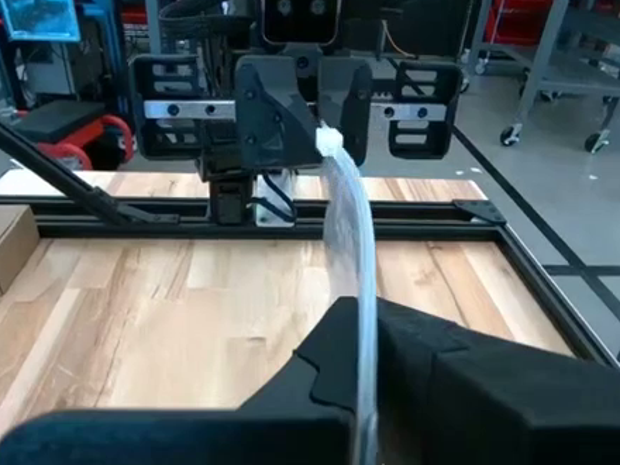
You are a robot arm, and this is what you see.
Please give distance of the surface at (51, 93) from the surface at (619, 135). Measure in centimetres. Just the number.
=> 354.7
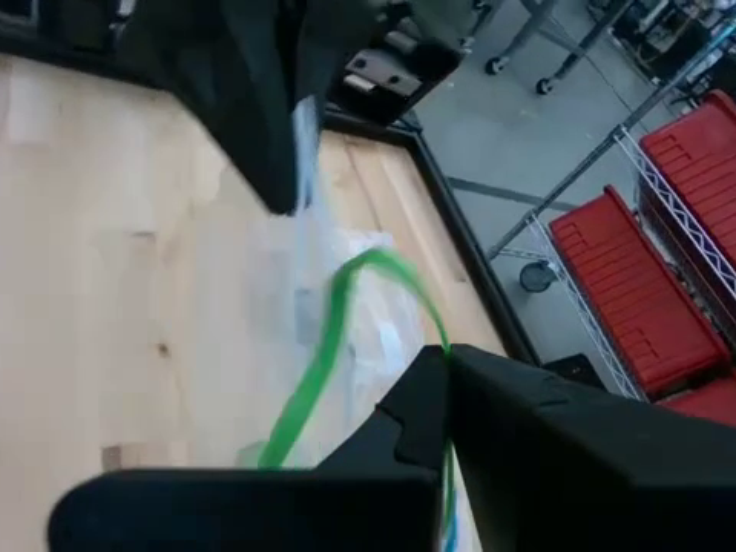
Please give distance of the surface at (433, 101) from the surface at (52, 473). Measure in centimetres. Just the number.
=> 254.1
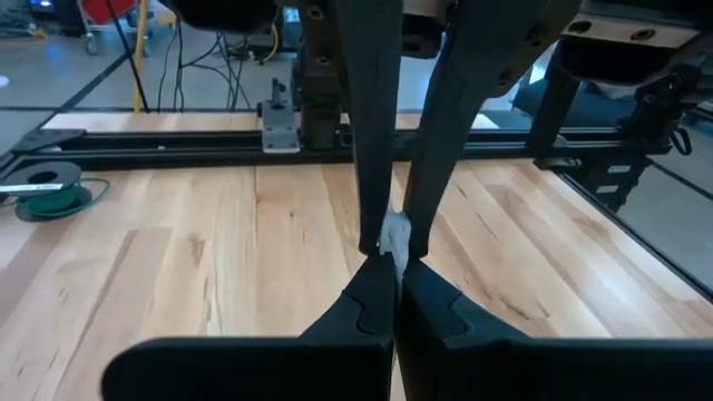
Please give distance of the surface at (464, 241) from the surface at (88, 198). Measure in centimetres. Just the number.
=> 43.0
